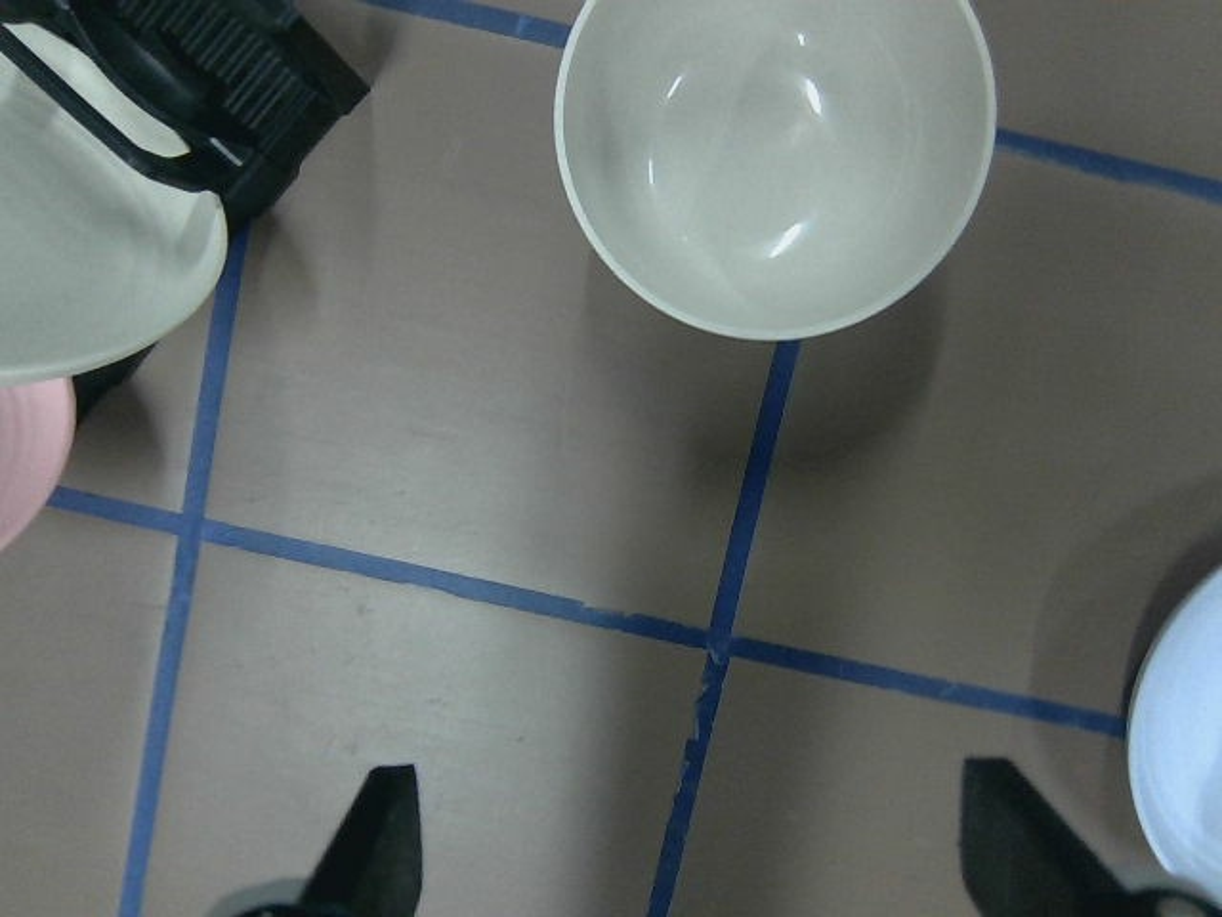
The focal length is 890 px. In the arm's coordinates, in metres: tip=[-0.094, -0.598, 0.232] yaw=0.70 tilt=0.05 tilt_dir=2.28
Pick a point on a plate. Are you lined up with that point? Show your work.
Plate: pixel (111, 253)
Spot straight below the gripper: (649, 559)
Gap right in the picture ~ -0.199 m
Gap up in the picture ~ 0.128 m
Picture right, in the arm's axes = (cos(yaw), sin(yaw)) = (cos(0.70), sin(0.70)) = (0.765, 0.644)
Picture up, in the arm's axes = (-sin(yaw), cos(yaw)) = (-0.644, 0.765)
Move = gap right * picture right + gap up * picture up = -0.199 * (0.765, 0.644) + 0.128 * (-0.644, 0.765) = (-0.235, -0.030) m
Target = tip + move = (-0.094, -0.598) + (-0.235, -0.030) = (-0.329, -0.628) m
Distance to move = sqrt((-0.235)**2 + (-0.030)**2) = 0.237 m
Lined up (within 0.02 m)? 0.237 >= 0.02, so no
